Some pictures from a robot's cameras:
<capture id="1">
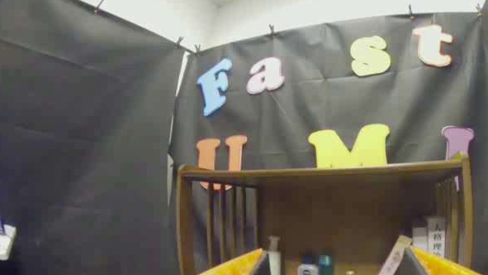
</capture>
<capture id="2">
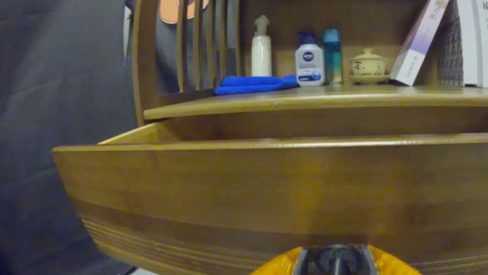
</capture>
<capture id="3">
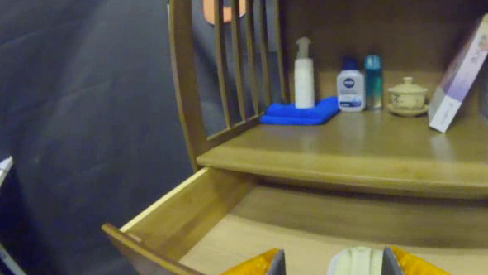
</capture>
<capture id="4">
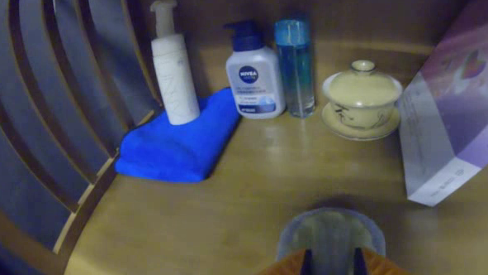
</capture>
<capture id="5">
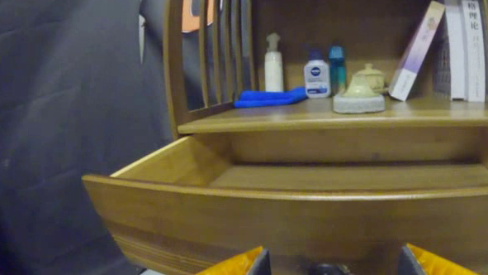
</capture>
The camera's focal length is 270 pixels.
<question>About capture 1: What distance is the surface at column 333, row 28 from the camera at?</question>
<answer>~1310 mm</answer>
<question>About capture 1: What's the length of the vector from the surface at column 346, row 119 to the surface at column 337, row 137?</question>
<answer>~98 mm</answer>
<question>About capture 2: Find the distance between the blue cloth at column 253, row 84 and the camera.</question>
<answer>~494 mm</answer>
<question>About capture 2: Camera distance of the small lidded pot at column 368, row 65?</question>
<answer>~452 mm</answer>
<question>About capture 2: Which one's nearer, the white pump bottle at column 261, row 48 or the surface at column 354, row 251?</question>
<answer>the surface at column 354, row 251</answer>
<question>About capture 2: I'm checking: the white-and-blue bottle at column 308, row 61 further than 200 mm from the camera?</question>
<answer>yes</answer>
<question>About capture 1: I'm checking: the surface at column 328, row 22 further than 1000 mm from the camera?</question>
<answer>yes</answer>
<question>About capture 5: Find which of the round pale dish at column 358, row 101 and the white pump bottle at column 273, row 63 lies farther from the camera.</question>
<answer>the white pump bottle</answer>
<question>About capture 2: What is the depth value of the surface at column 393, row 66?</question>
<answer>~449 mm</answer>
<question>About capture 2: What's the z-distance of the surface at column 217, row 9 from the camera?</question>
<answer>~543 mm</answer>
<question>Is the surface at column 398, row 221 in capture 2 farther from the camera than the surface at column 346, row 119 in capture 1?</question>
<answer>no</answer>
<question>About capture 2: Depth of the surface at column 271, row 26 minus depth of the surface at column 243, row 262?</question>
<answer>~436 mm</answer>
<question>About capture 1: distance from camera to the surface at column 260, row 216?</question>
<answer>~821 mm</answer>
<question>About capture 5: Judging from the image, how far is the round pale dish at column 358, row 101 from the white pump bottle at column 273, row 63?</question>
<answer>~363 mm</answer>
